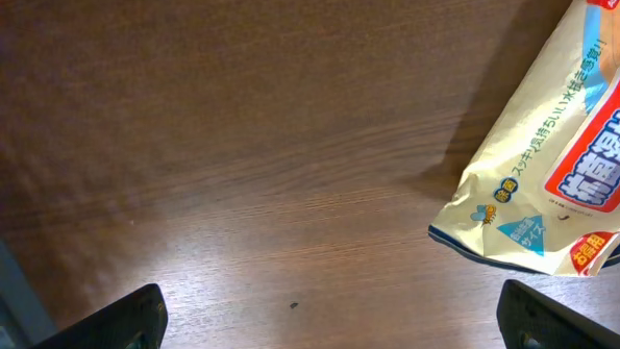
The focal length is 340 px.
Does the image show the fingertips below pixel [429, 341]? no
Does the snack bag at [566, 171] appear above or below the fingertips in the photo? above
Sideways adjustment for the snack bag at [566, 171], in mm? 154 right
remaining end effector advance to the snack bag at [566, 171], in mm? 131
